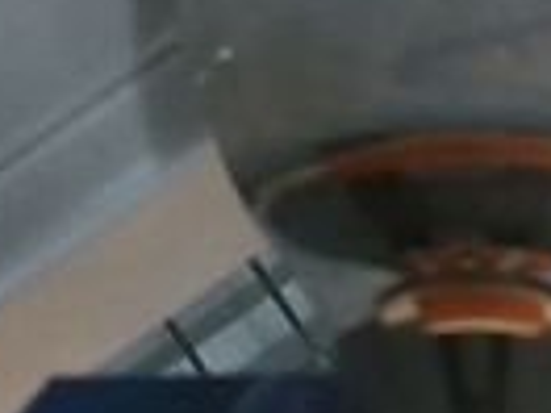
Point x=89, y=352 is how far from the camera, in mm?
130 mm

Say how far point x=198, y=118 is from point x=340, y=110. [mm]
17 mm

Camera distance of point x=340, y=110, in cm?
10.3 cm

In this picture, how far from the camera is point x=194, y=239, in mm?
125 mm

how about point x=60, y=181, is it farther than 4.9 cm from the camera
Yes

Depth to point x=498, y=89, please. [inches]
4.0 in

